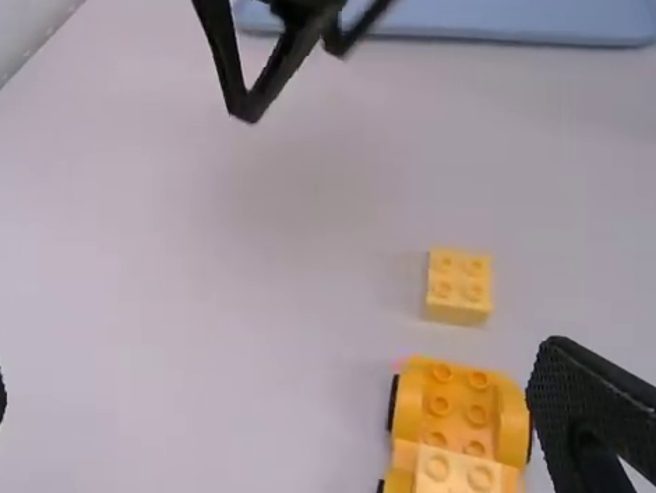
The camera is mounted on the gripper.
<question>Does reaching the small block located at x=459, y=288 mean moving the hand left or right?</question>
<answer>Right.</answer>
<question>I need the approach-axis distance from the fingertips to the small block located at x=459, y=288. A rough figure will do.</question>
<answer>Roughly 17 cm.</answer>
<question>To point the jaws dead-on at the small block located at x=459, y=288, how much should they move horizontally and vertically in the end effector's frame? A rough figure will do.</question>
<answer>Right 10 cm / down 11 cm.</answer>
